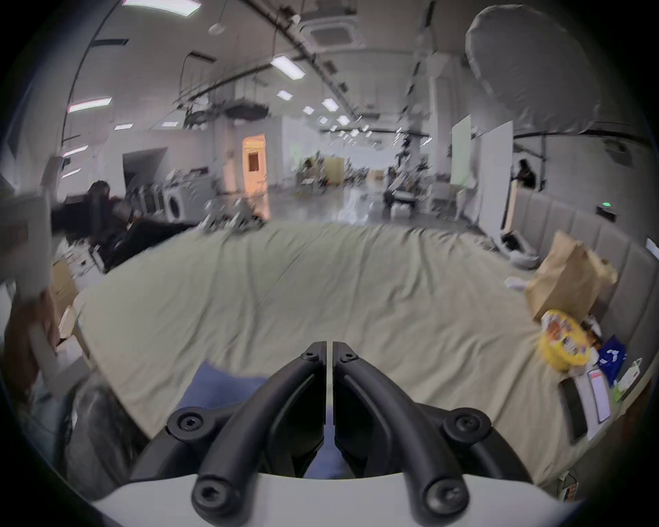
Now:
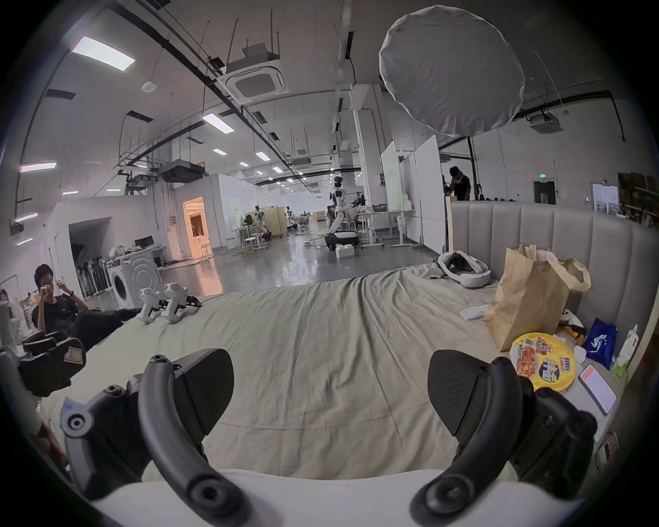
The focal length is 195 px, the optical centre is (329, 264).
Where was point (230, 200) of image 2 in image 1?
[291, 142]
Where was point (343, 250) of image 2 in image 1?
[398, 210]
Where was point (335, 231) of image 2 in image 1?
[395, 189]
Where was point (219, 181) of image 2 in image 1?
[282, 122]
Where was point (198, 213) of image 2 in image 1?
[256, 151]
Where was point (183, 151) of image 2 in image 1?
[247, 91]
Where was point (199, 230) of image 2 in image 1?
[255, 167]
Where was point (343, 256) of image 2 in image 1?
[398, 215]
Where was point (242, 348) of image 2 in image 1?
[310, 259]
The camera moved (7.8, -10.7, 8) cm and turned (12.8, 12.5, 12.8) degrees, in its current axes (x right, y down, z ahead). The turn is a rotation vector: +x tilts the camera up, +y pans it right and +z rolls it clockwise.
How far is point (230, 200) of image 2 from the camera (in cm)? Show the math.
In image 1: (291, 142)
Lens distortion: too large to triangulate
Estimated depth ≈ 639.0 cm
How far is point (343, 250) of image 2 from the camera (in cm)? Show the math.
In image 1: (398, 210)
Lens distortion: small
Corrected for the turn = (398, 210) rotated by (-12.8, -12.5, -12.8) degrees = (344, 248)
Parallax in y = 248 - 250 = -2 px, too small to triangulate
Estimated depth ≈ 343.7 cm
